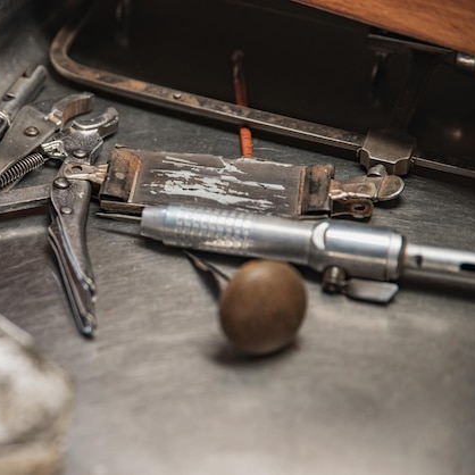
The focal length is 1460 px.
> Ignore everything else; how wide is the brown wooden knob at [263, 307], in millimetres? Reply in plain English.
About 38 millimetres.
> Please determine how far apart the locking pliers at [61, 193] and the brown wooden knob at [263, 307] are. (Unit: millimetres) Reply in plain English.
Around 142 millimetres, point to point.
